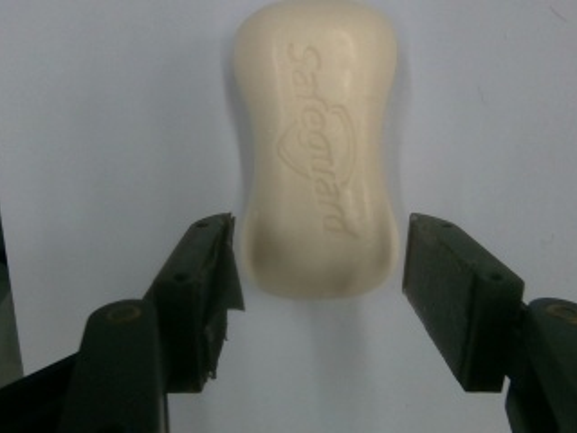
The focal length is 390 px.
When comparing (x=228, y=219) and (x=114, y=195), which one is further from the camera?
(x=114, y=195)

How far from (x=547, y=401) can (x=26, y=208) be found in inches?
6.55

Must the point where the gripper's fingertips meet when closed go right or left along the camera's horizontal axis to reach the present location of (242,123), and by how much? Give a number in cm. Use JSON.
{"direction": "left", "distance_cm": 2.5}

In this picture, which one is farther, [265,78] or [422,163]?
[422,163]

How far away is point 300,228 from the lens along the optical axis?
120mm

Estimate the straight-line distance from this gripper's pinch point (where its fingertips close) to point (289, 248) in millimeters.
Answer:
12

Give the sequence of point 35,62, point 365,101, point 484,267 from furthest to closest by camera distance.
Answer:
point 35,62
point 365,101
point 484,267

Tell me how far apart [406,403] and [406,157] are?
0.10m

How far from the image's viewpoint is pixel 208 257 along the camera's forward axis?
0.08 meters

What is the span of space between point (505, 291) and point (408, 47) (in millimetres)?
108

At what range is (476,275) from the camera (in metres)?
0.07

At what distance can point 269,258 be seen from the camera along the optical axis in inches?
4.88

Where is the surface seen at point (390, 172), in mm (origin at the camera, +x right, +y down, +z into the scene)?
(39, -17, 151)

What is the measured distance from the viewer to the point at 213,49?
0.471ft

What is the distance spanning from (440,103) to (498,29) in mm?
34

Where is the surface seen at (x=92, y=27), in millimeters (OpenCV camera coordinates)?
(-71, -69, 141)

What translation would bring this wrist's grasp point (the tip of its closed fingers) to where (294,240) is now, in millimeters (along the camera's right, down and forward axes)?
(-6, 1, 8)

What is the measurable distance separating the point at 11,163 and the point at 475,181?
17.6cm

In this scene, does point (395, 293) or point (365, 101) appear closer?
point (365, 101)

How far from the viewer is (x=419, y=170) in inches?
5.95

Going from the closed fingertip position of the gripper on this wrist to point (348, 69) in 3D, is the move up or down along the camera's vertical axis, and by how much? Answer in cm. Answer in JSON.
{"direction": "up", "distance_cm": 4.9}

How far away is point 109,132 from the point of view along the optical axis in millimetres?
145

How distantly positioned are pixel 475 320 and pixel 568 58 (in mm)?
132

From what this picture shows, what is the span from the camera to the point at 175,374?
0.07m

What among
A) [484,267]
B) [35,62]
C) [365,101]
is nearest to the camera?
[484,267]

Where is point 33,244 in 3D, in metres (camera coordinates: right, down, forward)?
(-0.097, 0.011, 0.148)

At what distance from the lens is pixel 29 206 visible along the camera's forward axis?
0.480 feet
